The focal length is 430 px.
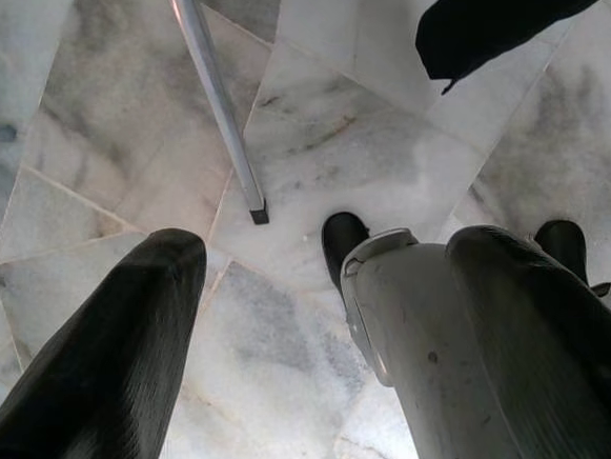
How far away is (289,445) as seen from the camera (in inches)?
25.32

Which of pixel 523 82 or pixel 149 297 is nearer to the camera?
pixel 149 297

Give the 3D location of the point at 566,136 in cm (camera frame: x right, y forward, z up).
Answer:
(37.4, 61.0, 13.4)

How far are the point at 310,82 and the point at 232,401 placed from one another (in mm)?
485

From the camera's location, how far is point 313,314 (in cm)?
63.0

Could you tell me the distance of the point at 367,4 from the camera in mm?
607

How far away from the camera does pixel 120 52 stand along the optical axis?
62.3 cm

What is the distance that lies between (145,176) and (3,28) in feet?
1.01

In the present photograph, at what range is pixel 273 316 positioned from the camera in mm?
633

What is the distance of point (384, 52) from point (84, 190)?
0.49 metres

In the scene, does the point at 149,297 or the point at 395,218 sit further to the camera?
the point at 395,218

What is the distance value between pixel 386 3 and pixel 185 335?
2.090 ft

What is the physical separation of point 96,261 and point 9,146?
218mm

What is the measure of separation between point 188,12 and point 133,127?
342mm

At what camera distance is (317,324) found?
0.63 metres

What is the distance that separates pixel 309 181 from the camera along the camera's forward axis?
0.62 meters

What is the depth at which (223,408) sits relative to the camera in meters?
0.64

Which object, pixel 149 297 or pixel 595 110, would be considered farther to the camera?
pixel 595 110

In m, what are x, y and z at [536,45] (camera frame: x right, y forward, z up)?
(0.331, 0.607, 0.263)

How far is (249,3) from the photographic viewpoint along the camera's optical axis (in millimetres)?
611

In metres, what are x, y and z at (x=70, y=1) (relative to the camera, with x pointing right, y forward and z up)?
(-0.348, 0.623, 0.338)
